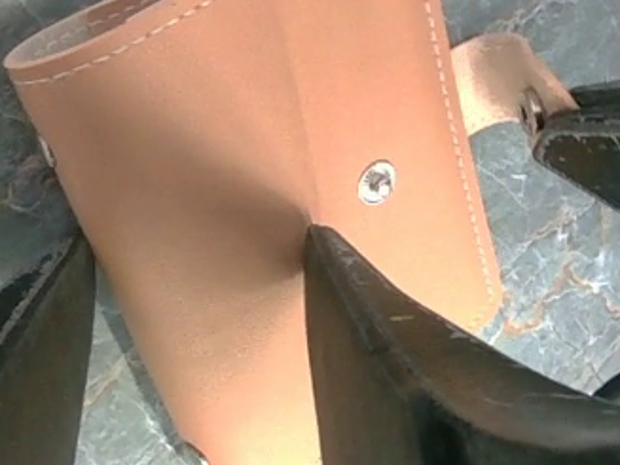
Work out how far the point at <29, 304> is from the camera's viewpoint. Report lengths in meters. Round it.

about 0.10 m

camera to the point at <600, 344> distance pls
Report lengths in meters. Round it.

about 0.25 m

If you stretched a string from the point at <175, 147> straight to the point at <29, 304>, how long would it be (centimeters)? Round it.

about 4 cm

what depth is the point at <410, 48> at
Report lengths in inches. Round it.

about 6 in

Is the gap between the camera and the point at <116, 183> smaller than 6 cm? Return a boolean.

false

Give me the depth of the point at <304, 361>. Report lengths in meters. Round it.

about 0.17 m

